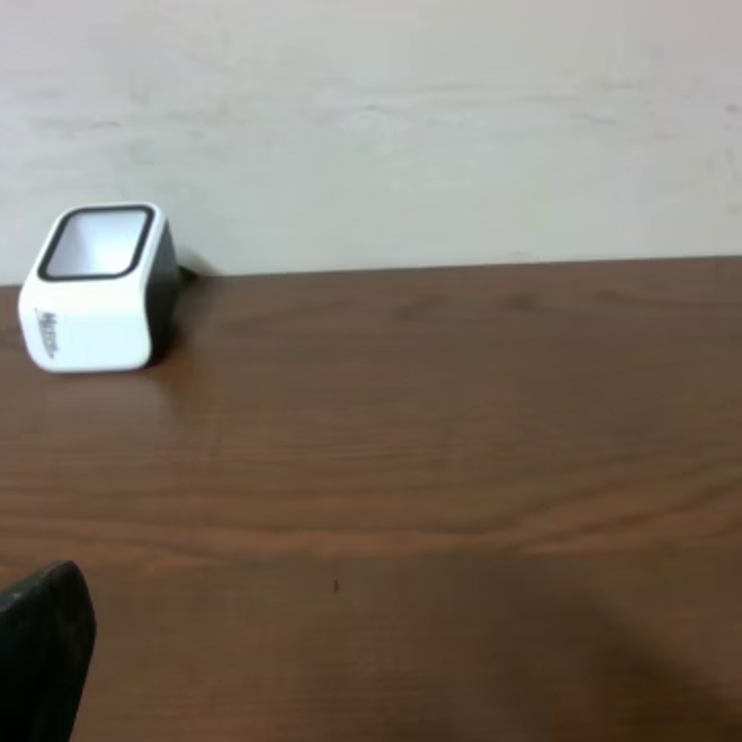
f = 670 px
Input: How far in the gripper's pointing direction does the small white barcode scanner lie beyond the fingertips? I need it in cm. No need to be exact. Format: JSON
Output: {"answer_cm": 35}
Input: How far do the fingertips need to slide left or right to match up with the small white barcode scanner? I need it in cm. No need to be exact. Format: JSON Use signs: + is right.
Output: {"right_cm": -21}
